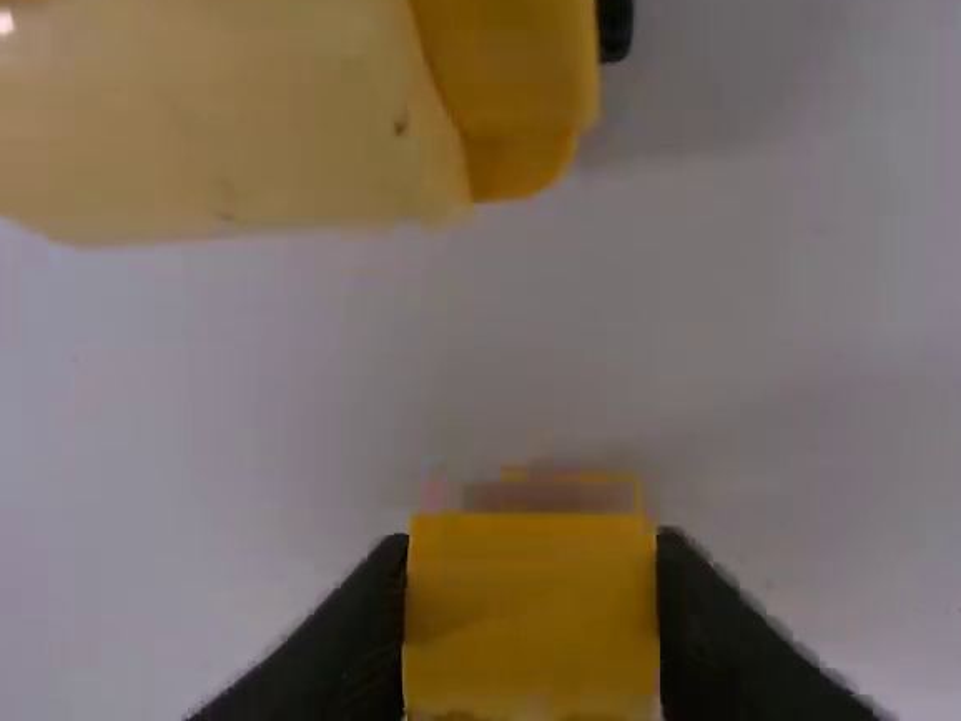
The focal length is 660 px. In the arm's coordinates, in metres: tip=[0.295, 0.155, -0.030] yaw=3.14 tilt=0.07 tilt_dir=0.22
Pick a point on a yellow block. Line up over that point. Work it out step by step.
Yellow block: at (531, 637)
Going straight down, the gripper lands at: (533, 568)
Error right in the picture ~ 0.001 m
Error up in the picture ~ 0.005 m (measured in the arm's xy plane; from this camera angle, the point appears below the landing spot)
Picture right, in the arm's axes = (cos(yaw), sin(yaw)) = (cos(3.14), sin(3.14)) = (-1.000, 0.002)
Picture up, in the arm's axes = (-sin(yaw), cos(yaw)) = (-0.002, -1.000)
Move = error right * picture right + error up * picture up = 0.001 * (-1.000, 0.002) + 0.005 * (-0.002, -1.000) = (-0.001, -0.005) m
Target = tip + move = (0.295, 0.155) + (-0.001, -0.005) = (0.294, 0.150) m
Length of the move = sqrt((-0.001)**2 + (-0.005)**2) = 0.005 m
Already lined up (within 0.02 m)? 0.005 < 0.02, so yes
